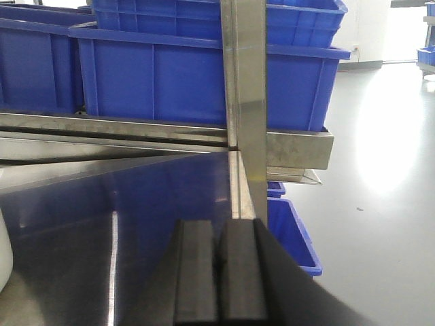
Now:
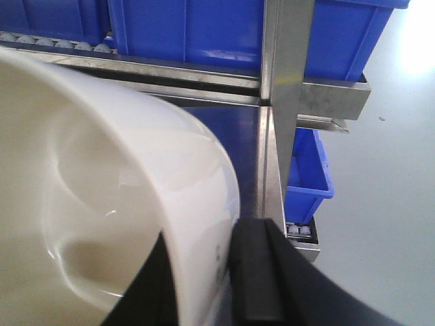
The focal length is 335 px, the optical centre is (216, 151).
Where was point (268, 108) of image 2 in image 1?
[237, 152]
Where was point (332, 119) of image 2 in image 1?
[303, 173]
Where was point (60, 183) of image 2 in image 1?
out of view
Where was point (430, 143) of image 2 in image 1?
[412, 230]
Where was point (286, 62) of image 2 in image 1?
[248, 105]
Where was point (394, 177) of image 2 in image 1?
[385, 266]
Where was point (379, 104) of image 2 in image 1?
[354, 196]
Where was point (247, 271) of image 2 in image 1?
on the gripper
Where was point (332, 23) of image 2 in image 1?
[286, 76]
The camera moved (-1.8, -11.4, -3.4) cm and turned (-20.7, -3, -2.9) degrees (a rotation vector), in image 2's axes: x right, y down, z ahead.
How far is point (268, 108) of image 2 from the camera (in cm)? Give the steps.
Same point in image 1: (237, 152)
Lens distortion: small
Without the rotation = (237, 152) rotated by (20.7, 3, 2.9) degrees = (260, 27)
Parallax in y = 27 − 108 = -81 px
Pixels from centre = 27 − 151 = -124 px
Depth = (focal length × move down − pixels from centre × move ahead) ÷ parallax = (335 × (-11.4) − (-124) × (-3.4)) ÷ (-81) = (-3819 − 421.6) ÷ (-81) = -4240.6 ÷ (-81) = 52.4 cm
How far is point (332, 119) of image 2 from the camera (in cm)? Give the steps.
Same point in image 1: (303, 173)
Lens distortion: small
Without the rotation = (303, 173) rotated by (20.7, 3, 2.9) degrees = (328, 54)
Parallax in y = 54 − 119 = -65 px
Pixels from centre = 54 − 151 = -97 px
Depth = (focal length × move down − pixels from centre × move ahead) ÷ parallax = (335 × (-11.4) − (-97) × (-3.4)) ÷ (-65) = (-3819 − 329.8) ÷ (-65) = -4148.8 ÷ (-65) = 63.8 cm
